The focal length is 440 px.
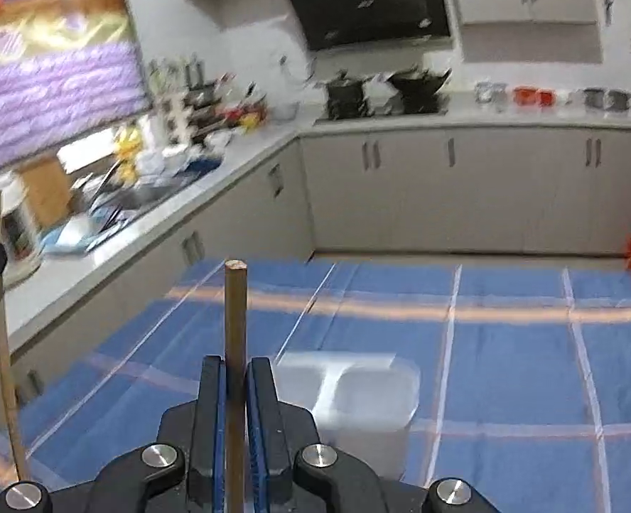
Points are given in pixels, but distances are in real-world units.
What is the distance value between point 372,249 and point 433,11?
1414mm

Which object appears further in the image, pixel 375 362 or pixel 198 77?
pixel 198 77

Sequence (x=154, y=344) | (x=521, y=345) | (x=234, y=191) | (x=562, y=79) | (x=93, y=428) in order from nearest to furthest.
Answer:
(x=93, y=428)
(x=521, y=345)
(x=154, y=344)
(x=234, y=191)
(x=562, y=79)

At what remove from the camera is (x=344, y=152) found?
225.0cm

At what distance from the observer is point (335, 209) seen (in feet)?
8.00

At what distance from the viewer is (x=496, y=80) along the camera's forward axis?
91.28 inches

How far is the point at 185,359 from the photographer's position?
57.2 cm

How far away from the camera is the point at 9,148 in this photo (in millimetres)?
1209

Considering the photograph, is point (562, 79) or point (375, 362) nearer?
point (375, 362)

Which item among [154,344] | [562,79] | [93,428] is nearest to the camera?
[93,428]

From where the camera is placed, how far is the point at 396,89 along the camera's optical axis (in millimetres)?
2274

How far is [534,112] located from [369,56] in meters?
1.06

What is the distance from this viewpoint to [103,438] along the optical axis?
0.44 m

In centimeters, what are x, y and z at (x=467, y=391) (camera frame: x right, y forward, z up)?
(17.8, 46.2, -15.0)

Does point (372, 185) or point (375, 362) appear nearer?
point (375, 362)

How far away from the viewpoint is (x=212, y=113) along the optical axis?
2.21 m

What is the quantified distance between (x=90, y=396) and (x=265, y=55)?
2.62 metres

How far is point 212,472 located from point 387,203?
7.590 feet

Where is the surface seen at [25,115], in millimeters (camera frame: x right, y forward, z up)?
(-1023, 1260, 523)

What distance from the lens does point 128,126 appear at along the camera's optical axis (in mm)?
1819

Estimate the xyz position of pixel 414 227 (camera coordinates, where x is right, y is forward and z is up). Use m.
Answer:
(0.547, 2.350, 0.158)

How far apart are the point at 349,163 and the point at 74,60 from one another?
1442 mm

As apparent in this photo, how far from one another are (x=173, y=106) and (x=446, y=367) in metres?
1.94
